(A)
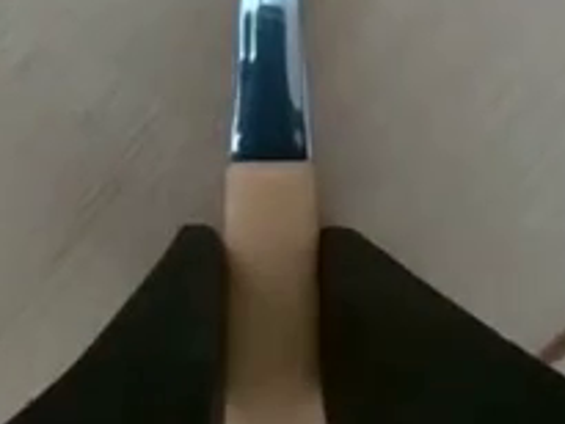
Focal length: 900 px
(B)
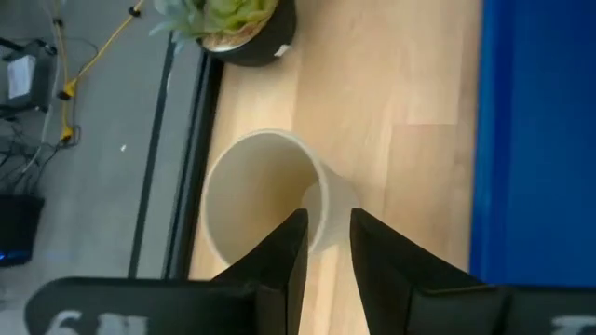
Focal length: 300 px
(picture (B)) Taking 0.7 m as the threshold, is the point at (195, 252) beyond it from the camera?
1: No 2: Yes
1
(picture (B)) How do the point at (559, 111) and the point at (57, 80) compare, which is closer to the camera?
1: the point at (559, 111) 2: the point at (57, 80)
1
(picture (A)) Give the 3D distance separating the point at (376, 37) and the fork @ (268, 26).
0.013 m
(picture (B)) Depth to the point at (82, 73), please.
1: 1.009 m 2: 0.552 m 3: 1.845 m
3
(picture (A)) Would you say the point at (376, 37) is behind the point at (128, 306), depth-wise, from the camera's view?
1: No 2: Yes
2
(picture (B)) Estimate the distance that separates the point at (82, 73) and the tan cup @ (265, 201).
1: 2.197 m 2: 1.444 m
1
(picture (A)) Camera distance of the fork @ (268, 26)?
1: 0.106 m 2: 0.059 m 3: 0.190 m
1
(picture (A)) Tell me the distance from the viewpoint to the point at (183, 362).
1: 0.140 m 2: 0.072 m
2
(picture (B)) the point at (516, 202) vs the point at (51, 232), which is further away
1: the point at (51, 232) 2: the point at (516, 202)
1
